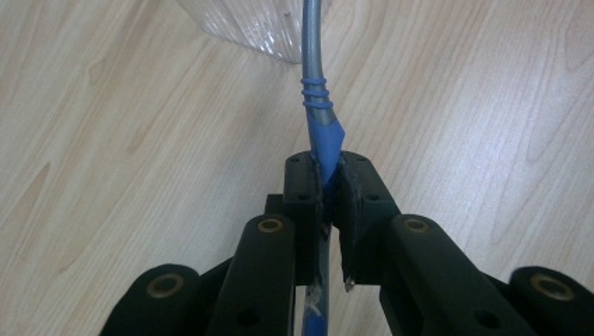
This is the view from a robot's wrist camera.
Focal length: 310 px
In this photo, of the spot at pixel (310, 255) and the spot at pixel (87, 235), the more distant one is the spot at pixel (87, 235).
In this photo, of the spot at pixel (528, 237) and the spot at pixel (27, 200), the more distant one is the spot at pixel (27, 200).
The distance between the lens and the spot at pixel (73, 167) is 20.9 centimeters.
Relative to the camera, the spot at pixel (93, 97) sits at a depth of 21.5 centimeters.
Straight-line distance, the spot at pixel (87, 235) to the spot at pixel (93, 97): 9.7 centimeters.
